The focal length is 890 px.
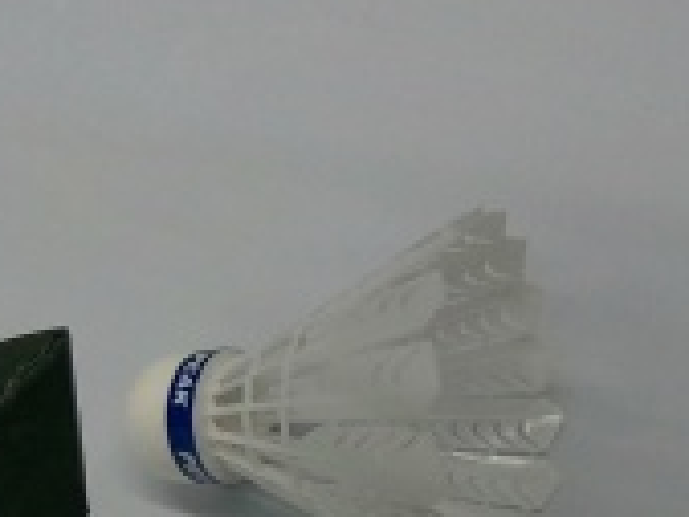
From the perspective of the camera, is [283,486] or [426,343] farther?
[283,486]

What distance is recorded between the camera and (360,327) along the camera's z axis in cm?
13.4

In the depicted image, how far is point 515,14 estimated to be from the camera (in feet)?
0.844

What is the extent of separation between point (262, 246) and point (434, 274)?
92 millimetres

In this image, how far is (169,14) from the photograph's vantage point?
0.948ft

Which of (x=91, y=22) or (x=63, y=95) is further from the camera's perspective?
(x=91, y=22)

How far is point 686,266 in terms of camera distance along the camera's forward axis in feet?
0.622

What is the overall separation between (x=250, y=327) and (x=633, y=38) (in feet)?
0.430

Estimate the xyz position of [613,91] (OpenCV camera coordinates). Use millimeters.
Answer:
(69, -42, 229)

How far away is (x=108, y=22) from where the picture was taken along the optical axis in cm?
29.3

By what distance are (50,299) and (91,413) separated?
0.038m

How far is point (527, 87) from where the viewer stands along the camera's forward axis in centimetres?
23.6

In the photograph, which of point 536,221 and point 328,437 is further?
point 536,221

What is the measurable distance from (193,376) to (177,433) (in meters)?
0.011

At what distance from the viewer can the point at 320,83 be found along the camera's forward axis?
0.253 meters

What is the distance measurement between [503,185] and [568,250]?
1.01 inches

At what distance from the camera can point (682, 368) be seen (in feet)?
0.568

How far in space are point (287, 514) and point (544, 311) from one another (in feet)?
0.225

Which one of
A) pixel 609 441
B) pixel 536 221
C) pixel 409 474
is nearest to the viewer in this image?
pixel 409 474

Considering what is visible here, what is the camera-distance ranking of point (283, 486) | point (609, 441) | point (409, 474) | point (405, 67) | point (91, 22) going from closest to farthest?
point (409, 474)
point (283, 486)
point (609, 441)
point (405, 67)
point (91, 22)

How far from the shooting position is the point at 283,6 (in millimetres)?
281

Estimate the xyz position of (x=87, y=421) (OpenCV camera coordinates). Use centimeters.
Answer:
(-5.6, 3.5, 19.0)

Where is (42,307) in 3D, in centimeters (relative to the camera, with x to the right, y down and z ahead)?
(-7.3, 1.2, 21.4)
